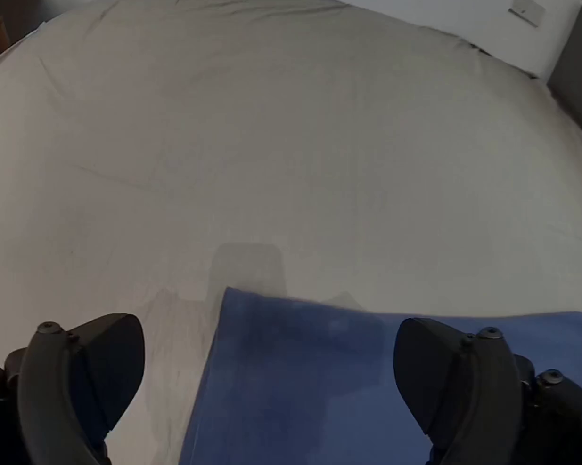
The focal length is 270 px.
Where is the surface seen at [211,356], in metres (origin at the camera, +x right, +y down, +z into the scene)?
(-0.045, 0.075, 0.145)

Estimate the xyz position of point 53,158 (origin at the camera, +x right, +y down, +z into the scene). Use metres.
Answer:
(-0.248, -0.068, 0.199)

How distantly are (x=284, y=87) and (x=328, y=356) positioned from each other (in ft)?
0.975

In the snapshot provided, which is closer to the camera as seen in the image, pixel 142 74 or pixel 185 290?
pixel 185 290

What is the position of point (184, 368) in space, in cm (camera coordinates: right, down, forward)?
(-6.1, 8.4, 14.1)

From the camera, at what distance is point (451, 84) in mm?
406

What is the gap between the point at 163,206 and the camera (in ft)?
0.636

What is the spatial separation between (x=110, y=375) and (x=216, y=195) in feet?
0.529

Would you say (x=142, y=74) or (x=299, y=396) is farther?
(x=142, y=74)

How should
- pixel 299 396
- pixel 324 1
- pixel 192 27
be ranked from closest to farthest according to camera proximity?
1. pixel 299 396
2. pixel 192 27
3. pixel 324 1

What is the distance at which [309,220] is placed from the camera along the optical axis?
0.676 ft

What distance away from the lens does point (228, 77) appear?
300mm

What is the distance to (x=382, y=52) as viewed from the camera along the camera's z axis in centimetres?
42.7

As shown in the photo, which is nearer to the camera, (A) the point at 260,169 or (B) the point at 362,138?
(A) the point at 260,169

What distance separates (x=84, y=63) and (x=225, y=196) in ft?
1.319

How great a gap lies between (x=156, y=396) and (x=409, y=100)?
432 mm

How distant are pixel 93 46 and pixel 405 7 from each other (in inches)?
36.51

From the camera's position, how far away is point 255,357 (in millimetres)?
148

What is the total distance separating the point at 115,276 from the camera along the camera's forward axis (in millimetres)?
160

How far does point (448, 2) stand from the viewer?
571mm

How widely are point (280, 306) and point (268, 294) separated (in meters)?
0.011

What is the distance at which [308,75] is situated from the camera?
1.070 ft

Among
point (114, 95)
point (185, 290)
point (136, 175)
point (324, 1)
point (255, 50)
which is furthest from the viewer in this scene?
point (324, 1)
